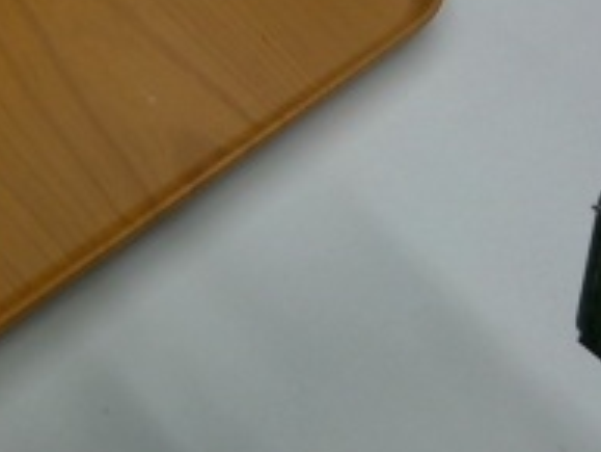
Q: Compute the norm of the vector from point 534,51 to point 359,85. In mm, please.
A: 70 mm
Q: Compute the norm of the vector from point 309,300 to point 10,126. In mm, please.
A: 98 mm
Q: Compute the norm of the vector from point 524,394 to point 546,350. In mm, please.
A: 15 mm
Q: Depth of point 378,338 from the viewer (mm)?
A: 190 mm
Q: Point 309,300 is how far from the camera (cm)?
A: 19 cm
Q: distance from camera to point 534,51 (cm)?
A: 25 cm
